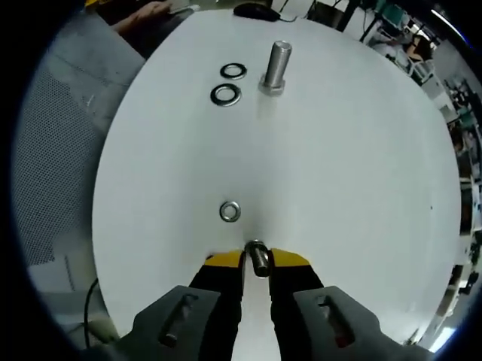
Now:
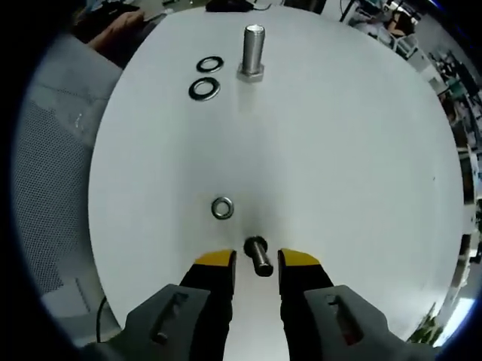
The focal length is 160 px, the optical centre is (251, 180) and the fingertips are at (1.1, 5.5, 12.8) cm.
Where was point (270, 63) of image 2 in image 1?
[291, 76]
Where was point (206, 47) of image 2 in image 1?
[231, 53]
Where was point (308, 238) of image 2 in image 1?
[305, 245]
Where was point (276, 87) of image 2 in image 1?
[295, 102]
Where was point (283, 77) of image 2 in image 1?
[302, 94]
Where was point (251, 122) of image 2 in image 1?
[266, 134]
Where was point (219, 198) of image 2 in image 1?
[227, 202]
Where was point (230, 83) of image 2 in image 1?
[251, 93]
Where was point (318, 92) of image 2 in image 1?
[333, 113]
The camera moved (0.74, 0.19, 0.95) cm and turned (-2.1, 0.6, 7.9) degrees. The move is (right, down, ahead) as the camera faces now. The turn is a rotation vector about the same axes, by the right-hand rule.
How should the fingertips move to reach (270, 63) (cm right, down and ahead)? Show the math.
Same point in image 1: (291, 76)
Lens distortion: too large to triangulate
Estimated depth ≈ 16.6 cm
Right of the camera ≈ 2.5 cm
Down from the camera ≈ -15.1 cm
From the fingertips = (right, down, depth) − fingertips = (2.5, -15.1, 16.6) − (1.1, 5.5, 12.8) = (1.4, -20.6, 3.8) cm
Between the fingers? no
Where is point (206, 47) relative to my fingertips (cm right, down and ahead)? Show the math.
Same point in image 1: (231, 53)
Lens distortion: too large to triangulate
Estimated depth ≈ 16.9 cm
Right of the camera ≈ -6.6 cm
Down from the camera ≈ -19.8 cm
From the fingertips = (right, down, depth) − fingertips = (-6.6, -19.8, 16.9) − (1.1, 5.5, 12.8) = (-7.7, -25.3, 4.1) cm
Between the fingers? no
